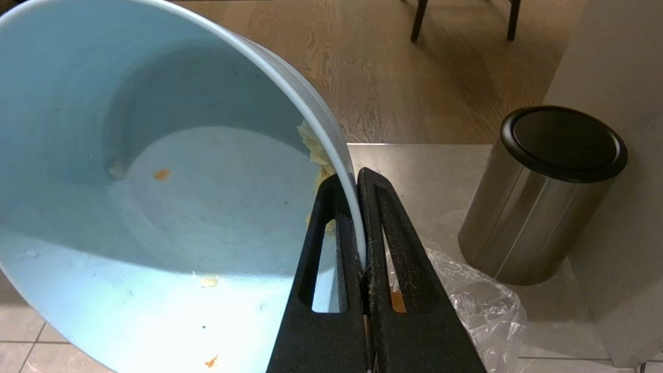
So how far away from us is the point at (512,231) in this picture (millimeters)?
roughly 767 mm
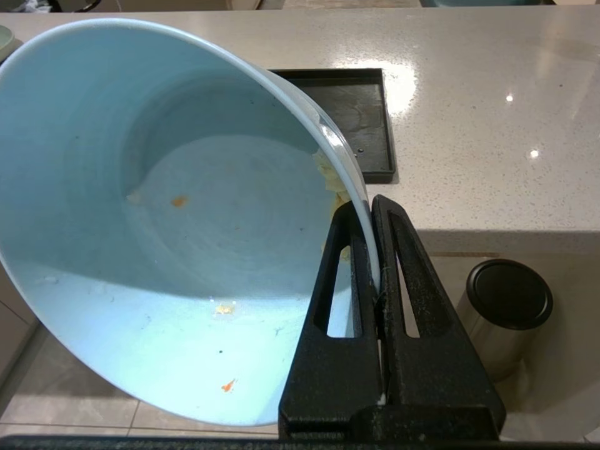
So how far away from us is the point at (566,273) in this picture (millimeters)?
roughly 893 mm
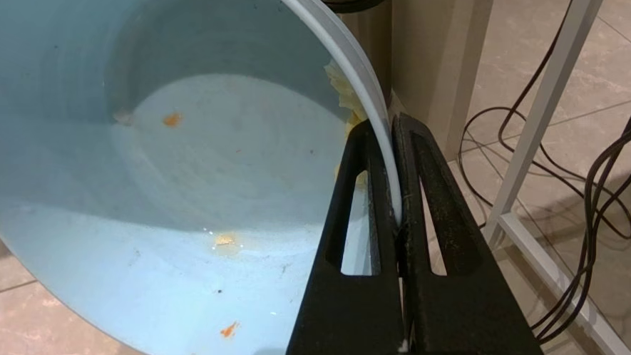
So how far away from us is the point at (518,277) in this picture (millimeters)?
roughly 806 mm
